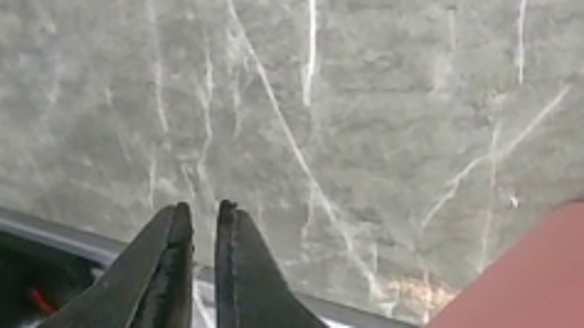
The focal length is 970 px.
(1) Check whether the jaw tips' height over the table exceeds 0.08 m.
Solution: yes
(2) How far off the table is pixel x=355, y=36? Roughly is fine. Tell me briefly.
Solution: Relative to the table, the height of pixel x=355, y=36 is 0.00 m.
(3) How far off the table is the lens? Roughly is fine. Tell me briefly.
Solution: The lens's height over the table is 0.22 m.
